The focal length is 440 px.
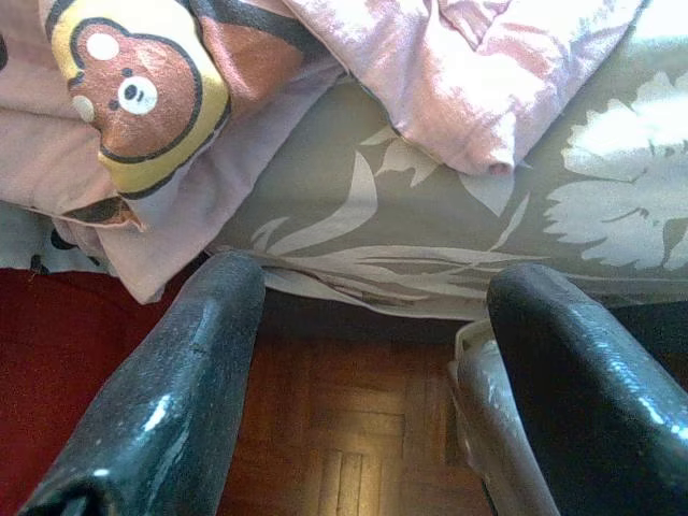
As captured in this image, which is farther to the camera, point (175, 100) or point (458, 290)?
point (458, 290)

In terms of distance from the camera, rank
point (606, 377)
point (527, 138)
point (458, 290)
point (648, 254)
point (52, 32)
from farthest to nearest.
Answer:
point (458, 290) → point (648, 254) → point (527, 138) → point (52, 32) → point (606, 377)

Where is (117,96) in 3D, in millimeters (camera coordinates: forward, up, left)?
(149, 57, 78)

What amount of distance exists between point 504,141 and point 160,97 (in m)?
0.133

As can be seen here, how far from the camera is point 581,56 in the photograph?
17.2 centimetres

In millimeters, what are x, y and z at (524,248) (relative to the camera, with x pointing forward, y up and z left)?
(220, 5, -95)

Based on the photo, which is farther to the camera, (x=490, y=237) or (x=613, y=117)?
(x=490, y=237)

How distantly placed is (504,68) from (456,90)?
21 millimetres

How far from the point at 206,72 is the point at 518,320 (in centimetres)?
13.9

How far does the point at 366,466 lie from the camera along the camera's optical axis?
0.550m

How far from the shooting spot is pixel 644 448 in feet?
0.179

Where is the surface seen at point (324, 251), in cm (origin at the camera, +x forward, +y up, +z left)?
(27.2, 0.4, 1.1)

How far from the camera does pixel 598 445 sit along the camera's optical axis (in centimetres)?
6.2

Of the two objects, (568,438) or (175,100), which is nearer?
(568,438)

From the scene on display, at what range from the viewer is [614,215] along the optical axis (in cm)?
19.6

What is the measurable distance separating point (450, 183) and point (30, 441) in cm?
39.6

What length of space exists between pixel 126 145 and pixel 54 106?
6.5cm

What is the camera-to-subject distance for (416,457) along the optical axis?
0.534m

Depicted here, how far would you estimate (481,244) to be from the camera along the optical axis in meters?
0.226

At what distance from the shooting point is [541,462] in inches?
3.14

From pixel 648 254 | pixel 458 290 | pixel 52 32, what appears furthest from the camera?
pixel 458 290

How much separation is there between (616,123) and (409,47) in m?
0.099

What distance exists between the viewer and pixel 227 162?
0.214 meters
